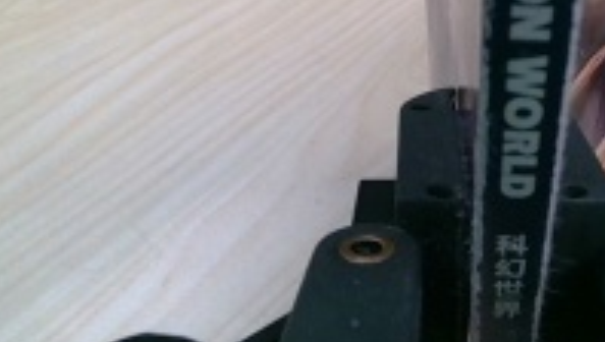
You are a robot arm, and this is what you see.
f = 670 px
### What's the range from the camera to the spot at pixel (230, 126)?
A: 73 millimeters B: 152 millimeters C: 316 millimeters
C: 316 millimeters

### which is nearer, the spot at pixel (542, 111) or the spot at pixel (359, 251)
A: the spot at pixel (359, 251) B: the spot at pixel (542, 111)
B: the spot at pixel (542, 111)

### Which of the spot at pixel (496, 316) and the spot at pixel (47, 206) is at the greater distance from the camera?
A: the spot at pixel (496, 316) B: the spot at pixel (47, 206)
B: the spot at pixel (47, 206)

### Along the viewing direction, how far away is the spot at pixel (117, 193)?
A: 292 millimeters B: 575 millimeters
A: 292 millimeters

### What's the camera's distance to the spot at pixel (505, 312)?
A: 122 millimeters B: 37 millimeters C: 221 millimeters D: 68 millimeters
D: 68 millimeters

